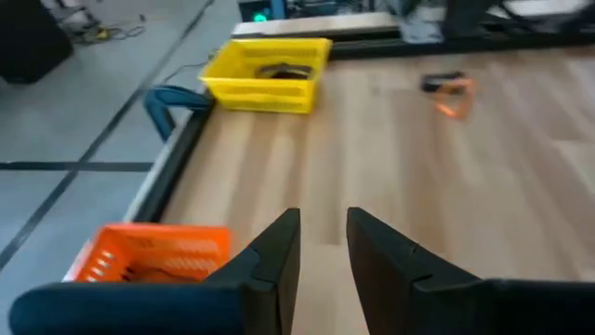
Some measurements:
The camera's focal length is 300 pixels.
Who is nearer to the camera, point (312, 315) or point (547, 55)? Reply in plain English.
The closer one is point (312, 315).
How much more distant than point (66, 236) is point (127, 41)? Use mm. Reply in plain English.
Looks like 1597 mm.
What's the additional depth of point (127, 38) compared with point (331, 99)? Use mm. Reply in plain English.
It's 2614 mm deeper.
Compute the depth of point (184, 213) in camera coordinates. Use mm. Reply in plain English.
That's 309 mm.
